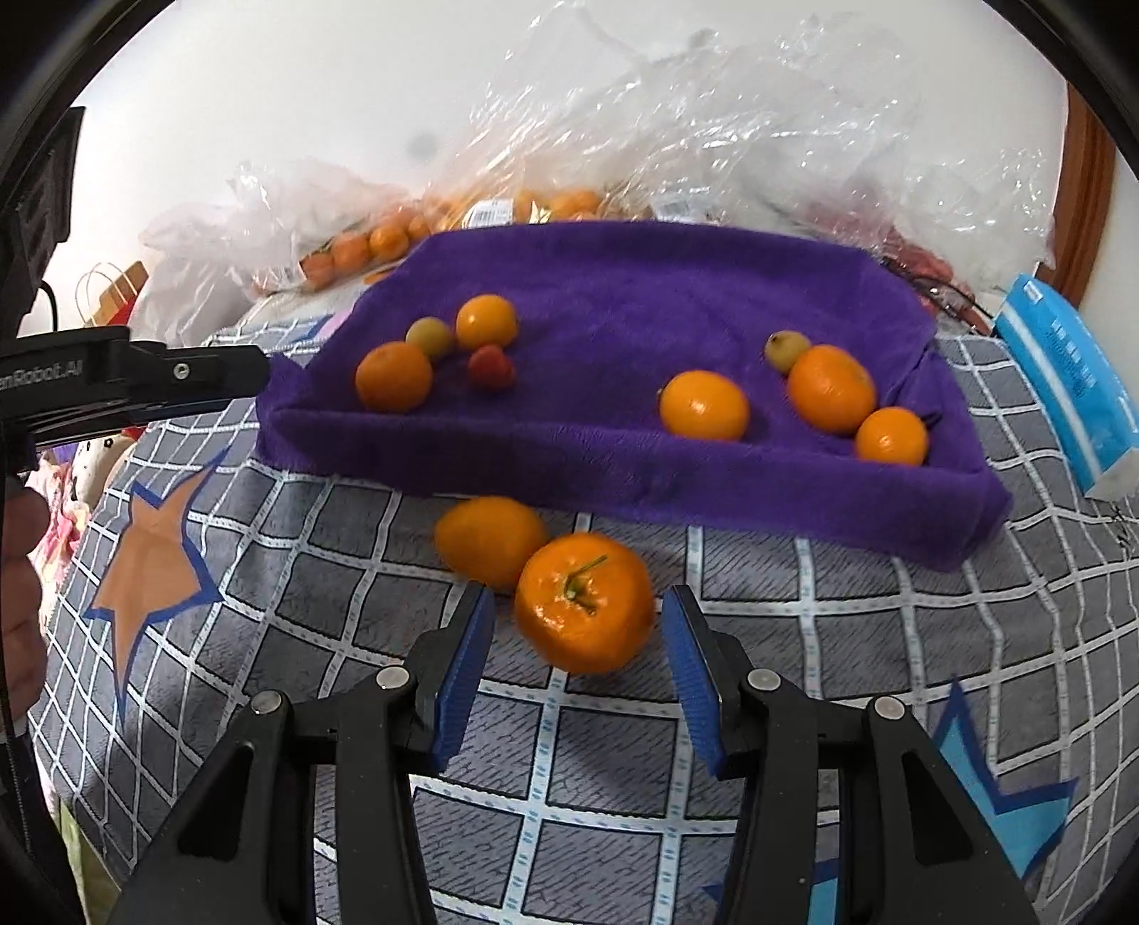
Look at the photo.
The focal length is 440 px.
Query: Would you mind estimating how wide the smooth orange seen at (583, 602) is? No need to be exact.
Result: 4 cm.
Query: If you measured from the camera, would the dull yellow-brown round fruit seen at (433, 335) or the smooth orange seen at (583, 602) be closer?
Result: The smooth orange.
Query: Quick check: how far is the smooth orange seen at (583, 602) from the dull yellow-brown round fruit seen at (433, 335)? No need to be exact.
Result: 18 cm.
